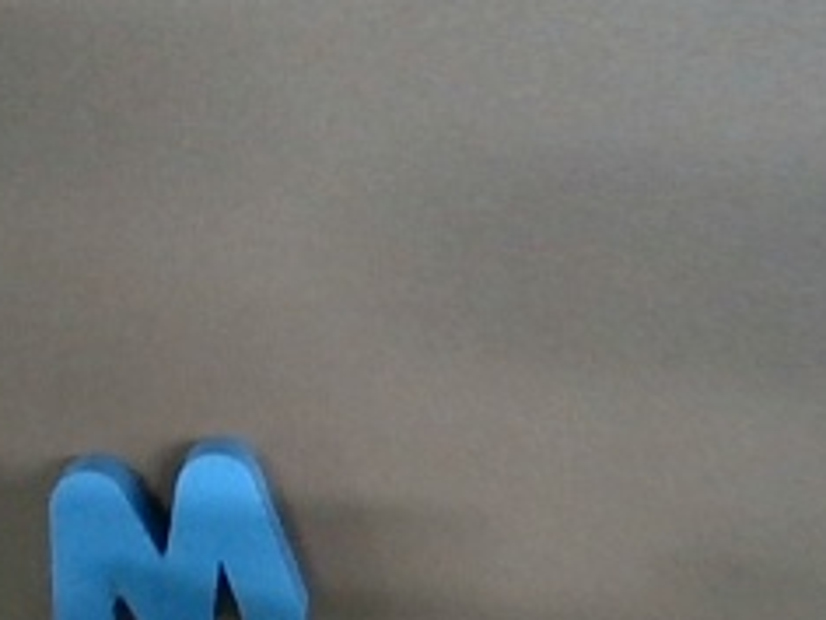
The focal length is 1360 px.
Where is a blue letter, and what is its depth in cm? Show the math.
Location: (117, 548)
Edges: (53, 564), (286, 538)
Size in the image = √((286 − 53)² + (564 − 538)²) = 234 px
Real size ≈ 3.5 cm
Depth = focal length × real size ÷ size in the image = 1360 × 3.5 ÷ 234 = 20.3 cm
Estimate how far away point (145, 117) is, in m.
0.196
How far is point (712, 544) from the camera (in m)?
0.205
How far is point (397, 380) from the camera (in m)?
0.202
